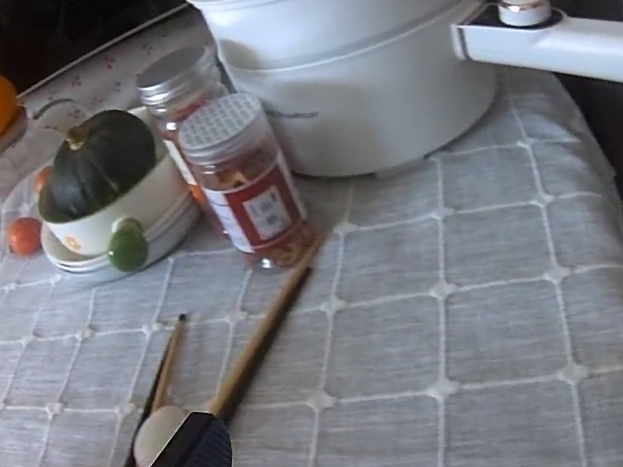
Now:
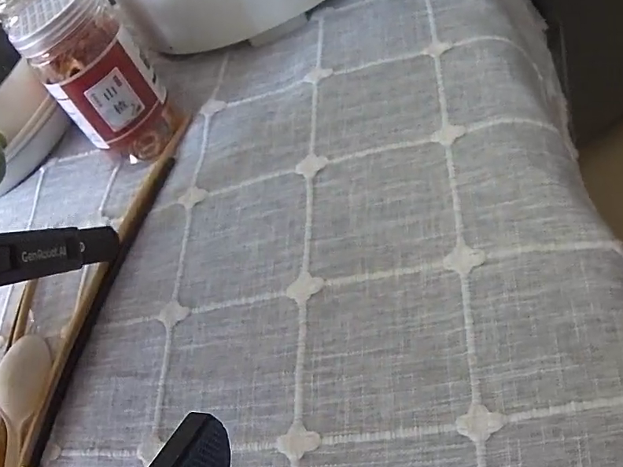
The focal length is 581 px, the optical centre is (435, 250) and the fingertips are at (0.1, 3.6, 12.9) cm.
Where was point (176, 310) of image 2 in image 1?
[324, 399]
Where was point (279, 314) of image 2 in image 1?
[421, 408]
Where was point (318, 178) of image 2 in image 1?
[449, 301]
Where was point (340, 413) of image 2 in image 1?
out of view
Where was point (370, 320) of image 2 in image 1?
[500, 416]
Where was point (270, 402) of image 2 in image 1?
out of view
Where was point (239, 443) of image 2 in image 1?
out of view
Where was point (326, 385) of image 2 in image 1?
[465, 464]
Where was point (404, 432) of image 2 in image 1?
out of view
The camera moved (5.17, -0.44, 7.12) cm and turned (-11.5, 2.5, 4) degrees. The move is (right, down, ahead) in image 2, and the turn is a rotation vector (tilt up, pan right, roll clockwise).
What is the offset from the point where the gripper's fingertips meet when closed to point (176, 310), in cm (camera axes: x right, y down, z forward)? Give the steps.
In image 1: (324, 399)
Lens distortion: too large to triangulate
Depth ~ 26.3 cm
Right of the camera ~ -12.7 cm
Down from the camera ~ 2.9 cm
From the fingertips = (right, down, depth) - fingertips = (-12.7, 2.9, 26.3) - (0.1, 3.6, 12.9) = (-12.8, -0.7, 13.4) cm
Is that point where the fingertips would close? no
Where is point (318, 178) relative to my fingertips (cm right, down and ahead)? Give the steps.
In image 1: (449, 301)
Lens distortion: small
Without the rotation = (449, 301) rotated by (11.5, -2.5, -4) degrees = (423, 184)
Shift in x = 423 - 318 = 105 px
Pixels from centre = 423 - 435 = -12 px
Depth = (focal length * move right - pixels from centre * move ahead) / shift = (581 * 5.17 - (-12) * 7.12) / 105 = (3003.77 - (-85.44)) / 105 = 3089.21 / 105 = 29.4 cm
Right of the camera ~ -6.1 cm
Down from the camera ~ -3.7 cm
From the fingertips = (right, down, depth) - fingertips = (-6.1, -3.7, 29.4) - (0.1, 3.6, 12.9) = (-6.2, -7.3, 16.5) cm
Is that point where the fingertips would close? no
